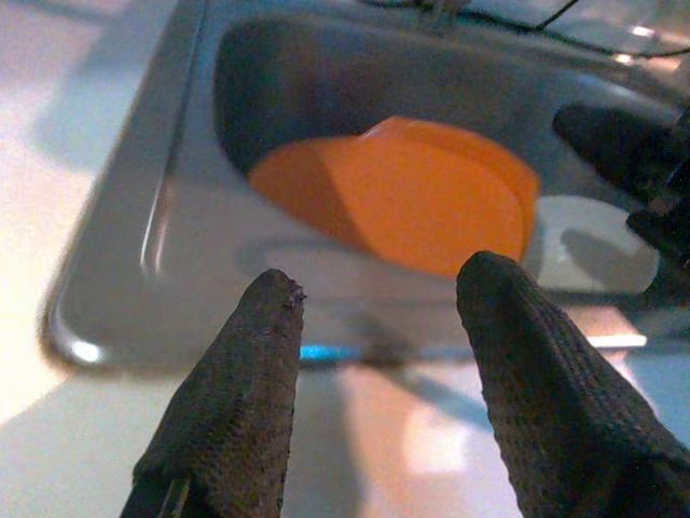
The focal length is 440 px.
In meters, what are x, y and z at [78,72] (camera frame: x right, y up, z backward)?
(-0.139, 0.098, -0.222)

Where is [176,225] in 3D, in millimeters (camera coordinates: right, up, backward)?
(-59, 13, -150)

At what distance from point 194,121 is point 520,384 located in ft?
0.64

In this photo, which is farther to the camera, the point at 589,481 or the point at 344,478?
the point at 344,478

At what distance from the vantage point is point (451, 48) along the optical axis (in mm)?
450

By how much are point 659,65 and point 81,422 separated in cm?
74.3

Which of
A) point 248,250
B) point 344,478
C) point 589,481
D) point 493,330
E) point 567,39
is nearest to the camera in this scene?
point 589,481

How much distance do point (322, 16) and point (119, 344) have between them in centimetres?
39.7

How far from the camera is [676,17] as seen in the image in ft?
1.85

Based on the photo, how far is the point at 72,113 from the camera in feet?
0.64

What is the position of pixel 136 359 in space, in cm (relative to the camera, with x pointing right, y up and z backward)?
(-5.3, -2.5, -10.9)

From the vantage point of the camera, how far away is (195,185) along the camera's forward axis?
0.555 ft

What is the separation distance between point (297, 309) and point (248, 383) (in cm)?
3.1

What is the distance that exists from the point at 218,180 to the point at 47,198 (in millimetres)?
59

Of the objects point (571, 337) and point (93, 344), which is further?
point (93, 344)

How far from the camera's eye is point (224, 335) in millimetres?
76

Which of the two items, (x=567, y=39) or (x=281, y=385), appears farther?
(x=567, y=39)

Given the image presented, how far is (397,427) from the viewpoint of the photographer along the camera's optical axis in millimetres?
117

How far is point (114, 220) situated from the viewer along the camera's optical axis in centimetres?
14.4

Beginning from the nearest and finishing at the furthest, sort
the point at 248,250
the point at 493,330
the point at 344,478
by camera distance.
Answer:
the point at 493,330 < the point at 344,478 < the point at 248,250

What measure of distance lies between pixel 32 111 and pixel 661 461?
0.787 ft

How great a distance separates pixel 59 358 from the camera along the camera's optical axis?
0.11m

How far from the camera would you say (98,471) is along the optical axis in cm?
9.4
